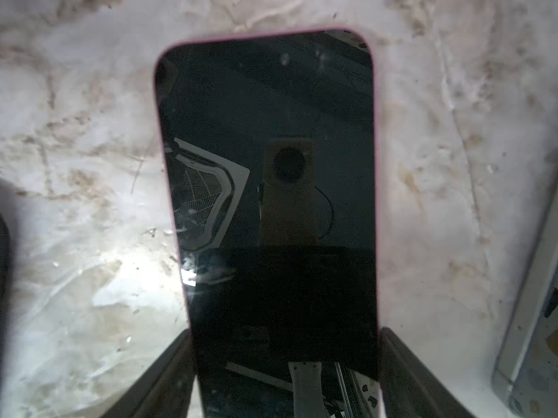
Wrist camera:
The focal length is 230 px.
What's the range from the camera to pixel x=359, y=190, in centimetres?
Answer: 8.5 centimetres
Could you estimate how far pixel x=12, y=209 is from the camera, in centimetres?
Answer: 9.4 centimetres
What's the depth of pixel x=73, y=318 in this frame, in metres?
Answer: 0.100 metres
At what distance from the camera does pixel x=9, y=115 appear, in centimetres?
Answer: 8.9 centimetres
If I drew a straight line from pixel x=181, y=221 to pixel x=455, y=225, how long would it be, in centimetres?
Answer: 10.5 centimetres
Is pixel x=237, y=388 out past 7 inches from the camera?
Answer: no
